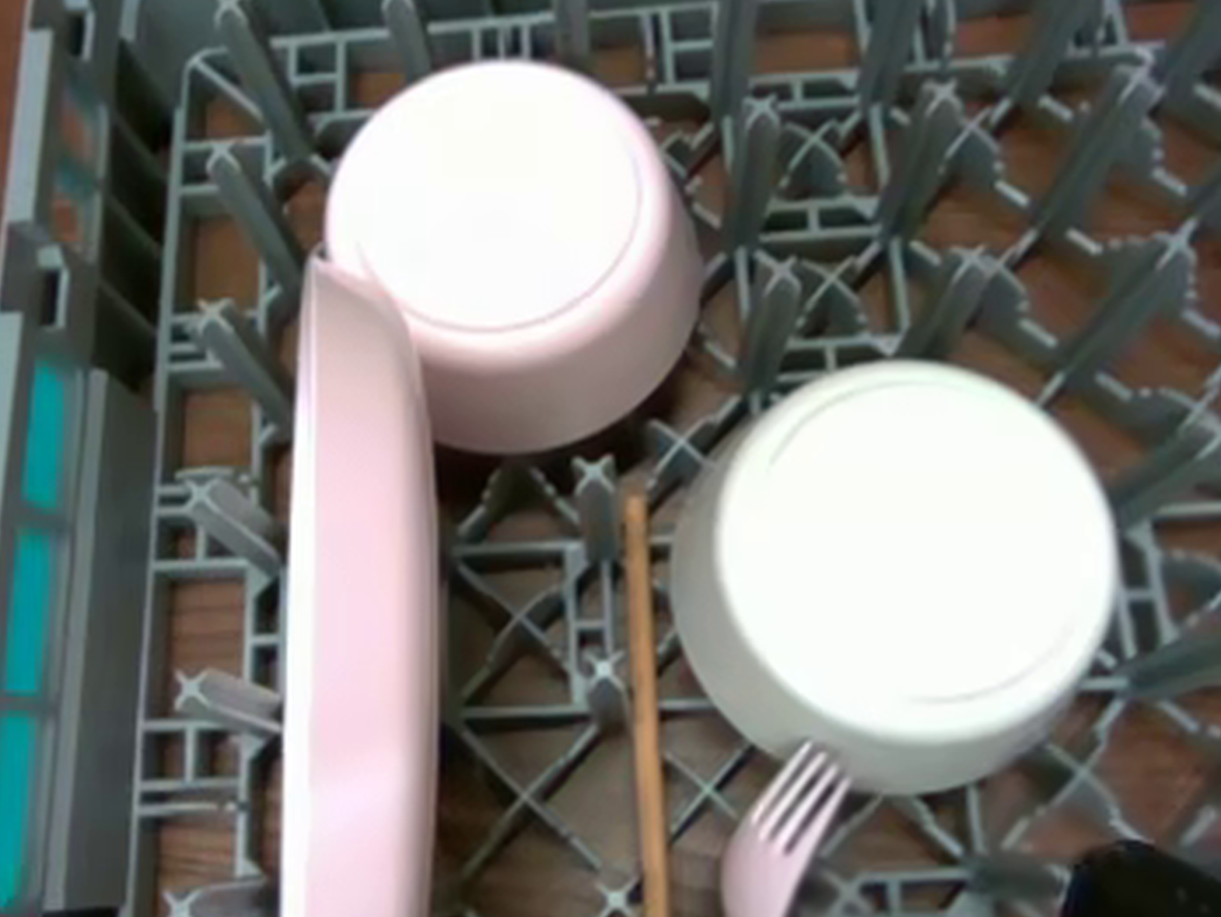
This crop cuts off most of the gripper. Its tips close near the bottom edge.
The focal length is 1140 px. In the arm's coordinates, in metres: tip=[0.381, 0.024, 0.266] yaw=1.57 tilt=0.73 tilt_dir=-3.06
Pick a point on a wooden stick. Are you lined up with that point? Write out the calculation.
Wooden stick: at (652, 803)
Spot straight below the gripper: (598, 854)
Error right in the picture ≈ 0.016 m
Error up in the picture ≈ 0.014 m
Picture right, in the arm's axes = (cos(yaw), sin(yaw)) = (cos(1.57), sin(1.57)) = (0.001, 1.000)
Picture up, in the arm's axes = (-sin(yaw), cos(yaw)) = (-1.000, 0.001)
Move = error right * picture right + error up * picture up = 0.016 * (0.001, 1.000) + 0.014 * (-1.000, 0.001) = (-0.014, 0.016) m
Goal = tip + move = (0.381, 0.024) + (-0.014, 0.016) = (0.367, 0.040) m
Length of the move = sqrt((-0.014)^2 + 0.016^2) = 0.021 m
Lined up (within 0.02 m)? 0.021 >= 0.02, so no
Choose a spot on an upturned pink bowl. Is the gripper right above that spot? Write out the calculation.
Upturned pink bowl: at (509, 243)
Spot straight below the gripper: (598, 854)
Error right in the picture ≈ -0.020 m
Error up in the picture ≈ 0.160 m
Picture right, in the arm's axes = (cos(yaw), sin(yaw)) = (cos(1.57), sin(1.57)) = (0.001, 1.000)
Picture up, in the arm's axes = (-sin(yaw), cos(yaw)) = (-1.000, 0.001)
Move = error right * picture right + error up * picture up = -0.020 * (0.001, 1.000) + 0.160 * (-1.000, 0.001) = (-0.160, -0.020) m
Goal = tip + move = (0.381, 0.024) + (-0.160, -0.020) = (0.221, 0.004) m
Length of the move = sqrt((-0.160)^2 + (-0.020)^2) = 0.161 m
Lined up (within 0.02 m)? 0.161 >= 0.02, so no
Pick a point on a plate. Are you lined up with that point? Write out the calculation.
Plate: at (351, 698)
Spot straight below the gripper: (598, 854)
Error right in the picture ≈ -0.033 m
Error up in the picture ≈ 0.025 m
Picture right, in the arm's axes = (cos(yaw), sin(yaw)) = (cos(1.57), sin(1.57)) = (0.001, 1.000)
Picture up, in the arm's axes = (-sin(yaw), cos(yaw)) = (-1.000, 0.001)
Move = error right * picture right + error up * picture up = -0.033 * (0.001, 1.000) + 0.025 * (-1.000, 0.001) = (-0.025, -0.033) m
Goal = tip + move = (0.381, 0.024) + (-0.025, -0.033) = (0.356, -0.009) m
Length of the move = sqrt((-0.025)^2 + (-0.033)^2) = 0.041 m
Lined up (within 0.02 m)? 0.041 >= 0.02, so no
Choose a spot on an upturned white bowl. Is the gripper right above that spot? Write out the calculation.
Upturned white bowl: at (897, 572)
Spot straight below the gripper: (598, 854)
Error right in the picture ≈ 0.075 m
Error up in the picture ≈ 0.067 m
Picture right, in the arm's axes = (cos(yaw), sin(yaw)) = (cos(1.57), sin(1.57)) = (0.001, 1.000)
Picture up, in the arm's axes = (-sin(yaw), cos(yaw)) = (-1.000, 0.001)
Move = error right * picture right + error up * picture up = 0.075 * (0.001, 1.000) + 0.067 * (-1.000, 0.001) = (-0.067, 0.075) m
Goal = tip + move = (0.381, 0.024) + (-0.067, 0.075) = (0.314, 0.099) m
Length of the move = sqrt((-0.067)^2 + 0.075^2) = 0.101 m
Lined up (within 0.02 m)? 0.101 >= 0.02, so no
